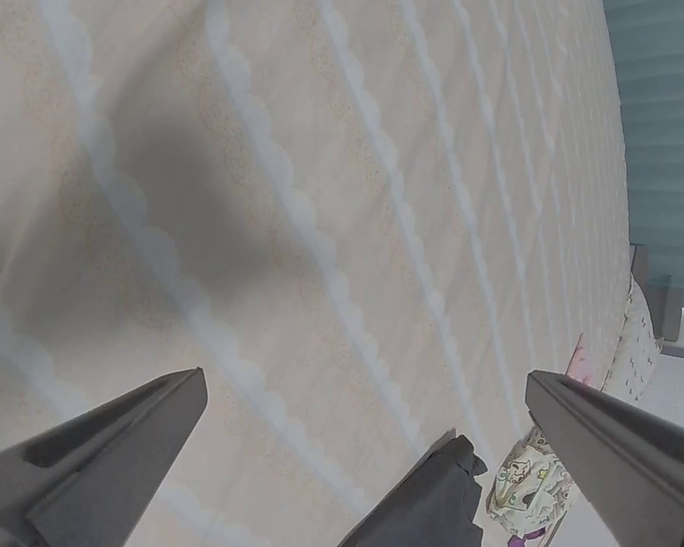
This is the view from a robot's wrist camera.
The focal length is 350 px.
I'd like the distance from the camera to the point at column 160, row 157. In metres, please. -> I'd estimate 0.142 m.
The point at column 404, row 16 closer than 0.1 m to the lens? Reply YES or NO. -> NO
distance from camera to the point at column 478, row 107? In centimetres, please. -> About 29.0 cm.
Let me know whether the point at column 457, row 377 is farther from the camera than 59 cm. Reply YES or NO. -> NO
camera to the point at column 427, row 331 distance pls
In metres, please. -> Around 0.297 m.
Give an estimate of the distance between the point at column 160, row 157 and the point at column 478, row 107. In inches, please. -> approx 10.9 in
